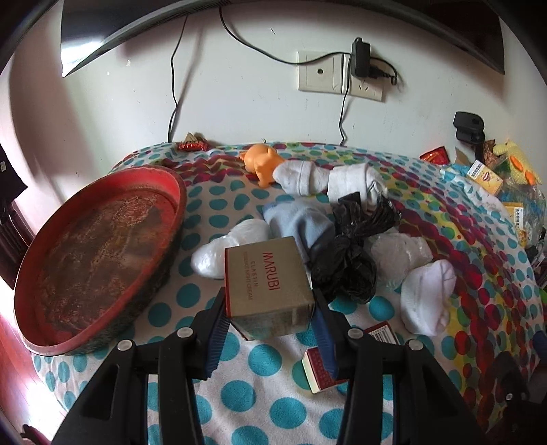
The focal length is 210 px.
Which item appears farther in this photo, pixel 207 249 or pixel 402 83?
pixel 402 83

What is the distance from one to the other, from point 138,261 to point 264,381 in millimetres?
183

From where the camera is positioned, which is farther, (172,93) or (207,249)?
(172,93)

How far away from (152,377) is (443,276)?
23.8 centimetres

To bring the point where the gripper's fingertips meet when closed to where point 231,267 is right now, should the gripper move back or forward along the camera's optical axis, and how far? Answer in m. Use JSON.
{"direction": "back", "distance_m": 0.021}

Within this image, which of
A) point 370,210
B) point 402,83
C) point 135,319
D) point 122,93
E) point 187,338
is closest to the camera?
point 187,338

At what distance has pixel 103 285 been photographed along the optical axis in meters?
0.18

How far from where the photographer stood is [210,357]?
6.7cm

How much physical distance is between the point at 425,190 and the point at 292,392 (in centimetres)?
36.1

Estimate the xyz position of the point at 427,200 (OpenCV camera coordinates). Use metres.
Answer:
(0.258, -0.058, 0.268)

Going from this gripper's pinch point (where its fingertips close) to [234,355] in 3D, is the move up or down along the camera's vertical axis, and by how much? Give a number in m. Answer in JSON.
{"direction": "down", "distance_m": 0.055}

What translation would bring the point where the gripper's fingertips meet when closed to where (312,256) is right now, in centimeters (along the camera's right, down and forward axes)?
(3.6, -1.8, 4.0)

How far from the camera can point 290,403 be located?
0.364ft

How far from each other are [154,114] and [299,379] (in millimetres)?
549

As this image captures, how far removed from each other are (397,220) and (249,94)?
0.36m

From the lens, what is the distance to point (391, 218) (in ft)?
0.55

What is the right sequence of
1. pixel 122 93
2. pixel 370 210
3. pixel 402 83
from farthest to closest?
pixel 122 93 > pixel 402 83 > pixel 370 210

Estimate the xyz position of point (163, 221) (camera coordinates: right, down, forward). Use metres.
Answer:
(-0.139, -0.019, 0.251)

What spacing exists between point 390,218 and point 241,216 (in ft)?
0.55

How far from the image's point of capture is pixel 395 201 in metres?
0.27

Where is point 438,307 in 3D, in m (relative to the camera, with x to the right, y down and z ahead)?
(0.121, 0.051, 0.108)

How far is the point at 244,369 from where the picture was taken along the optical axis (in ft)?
0.43

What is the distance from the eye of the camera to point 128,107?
0.36 metres

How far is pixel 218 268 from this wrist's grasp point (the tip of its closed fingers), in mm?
52

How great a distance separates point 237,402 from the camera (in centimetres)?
11.2

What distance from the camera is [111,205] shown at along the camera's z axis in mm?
293

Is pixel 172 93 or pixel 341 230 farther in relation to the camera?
pixel 172 93
